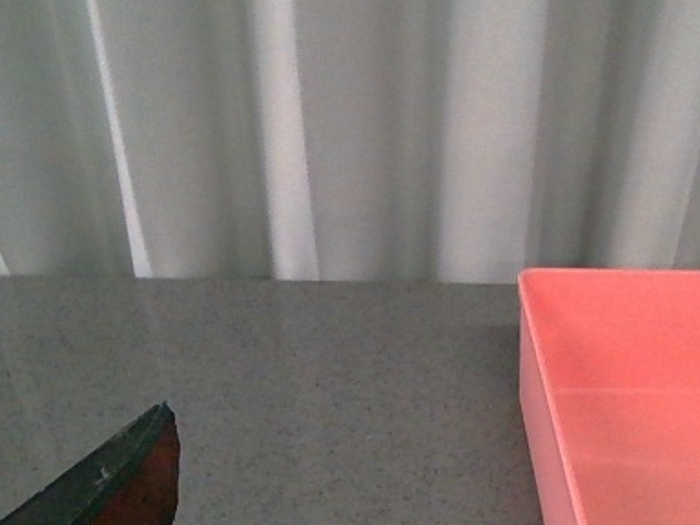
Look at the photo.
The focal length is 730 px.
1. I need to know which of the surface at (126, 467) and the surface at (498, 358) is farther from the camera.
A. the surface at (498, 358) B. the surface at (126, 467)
A
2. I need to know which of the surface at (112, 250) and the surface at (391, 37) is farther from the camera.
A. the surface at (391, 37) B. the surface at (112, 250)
B
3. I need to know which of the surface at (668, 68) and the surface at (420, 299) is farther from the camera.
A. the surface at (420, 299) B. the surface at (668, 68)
A
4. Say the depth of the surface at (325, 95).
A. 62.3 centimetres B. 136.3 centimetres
A
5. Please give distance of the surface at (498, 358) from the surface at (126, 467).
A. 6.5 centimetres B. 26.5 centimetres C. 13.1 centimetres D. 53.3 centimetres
D
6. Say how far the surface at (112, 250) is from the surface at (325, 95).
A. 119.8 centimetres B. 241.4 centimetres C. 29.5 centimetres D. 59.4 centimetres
C
